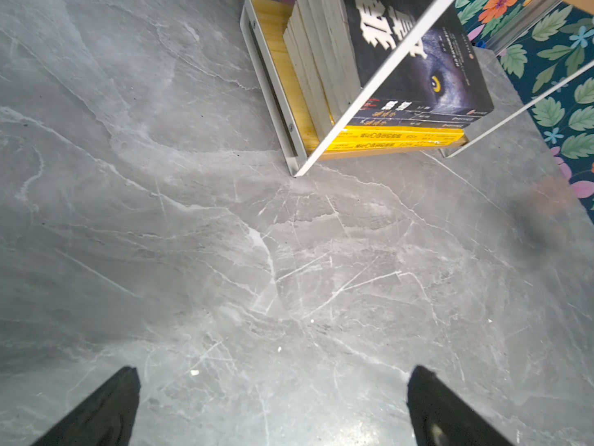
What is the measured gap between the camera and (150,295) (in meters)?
0.199

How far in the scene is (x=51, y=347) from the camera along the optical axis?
0.536 feet

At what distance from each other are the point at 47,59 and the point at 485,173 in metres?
0.598

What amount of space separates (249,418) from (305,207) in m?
0.184

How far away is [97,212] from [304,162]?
18.4 centimetres

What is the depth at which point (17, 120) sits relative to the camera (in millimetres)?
197

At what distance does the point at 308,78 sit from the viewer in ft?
0.936

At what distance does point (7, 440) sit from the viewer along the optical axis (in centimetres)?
14.2

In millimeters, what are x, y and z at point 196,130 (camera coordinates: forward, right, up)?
(265, -100, 85)

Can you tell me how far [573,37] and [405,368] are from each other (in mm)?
793

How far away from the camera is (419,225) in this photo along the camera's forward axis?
36.8 centimetres

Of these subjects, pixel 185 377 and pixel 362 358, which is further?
pixel 362 358

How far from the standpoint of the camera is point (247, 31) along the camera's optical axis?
330 mm

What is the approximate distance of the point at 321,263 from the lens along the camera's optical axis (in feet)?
0.916

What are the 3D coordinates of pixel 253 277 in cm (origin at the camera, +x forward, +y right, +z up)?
(24.2, -4.0, -4.6)

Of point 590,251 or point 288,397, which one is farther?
point 590,251

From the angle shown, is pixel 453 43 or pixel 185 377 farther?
pixel 453 43
